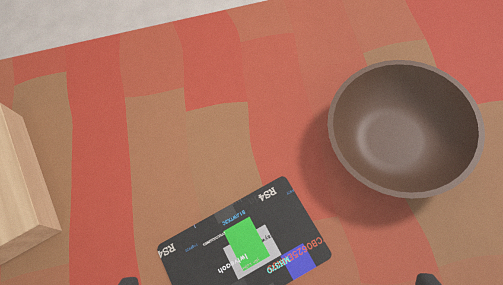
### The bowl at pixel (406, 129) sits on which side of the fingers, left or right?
right

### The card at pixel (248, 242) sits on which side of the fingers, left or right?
left

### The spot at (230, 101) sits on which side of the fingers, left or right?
left

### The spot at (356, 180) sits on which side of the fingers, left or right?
right

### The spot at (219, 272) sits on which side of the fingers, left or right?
left

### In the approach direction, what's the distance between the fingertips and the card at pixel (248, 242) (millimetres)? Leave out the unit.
68

